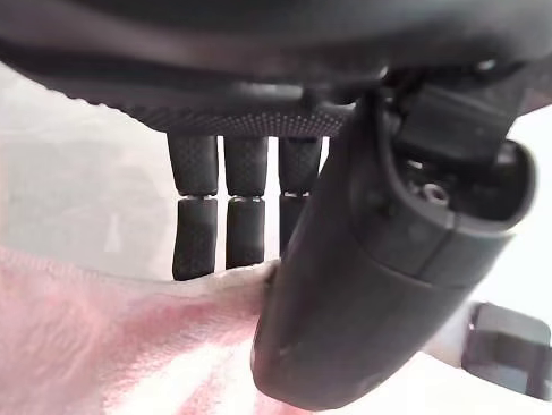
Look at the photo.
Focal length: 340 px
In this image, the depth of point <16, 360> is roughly 132 mm.
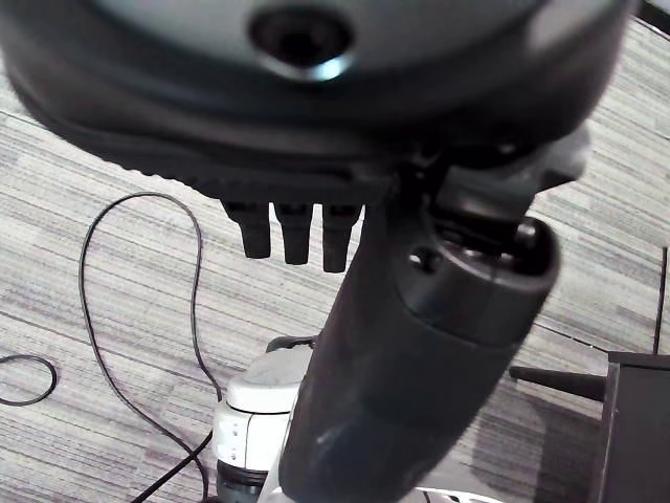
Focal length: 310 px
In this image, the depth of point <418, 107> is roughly 43 mm.
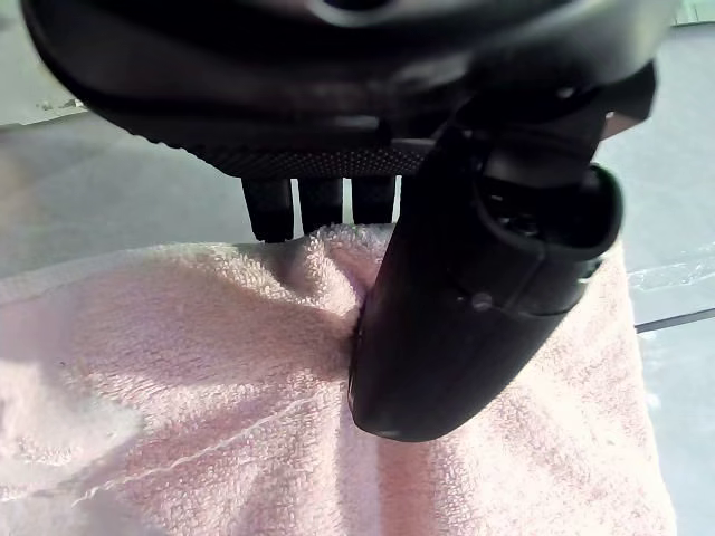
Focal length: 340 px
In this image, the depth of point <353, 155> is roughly 67 mm.
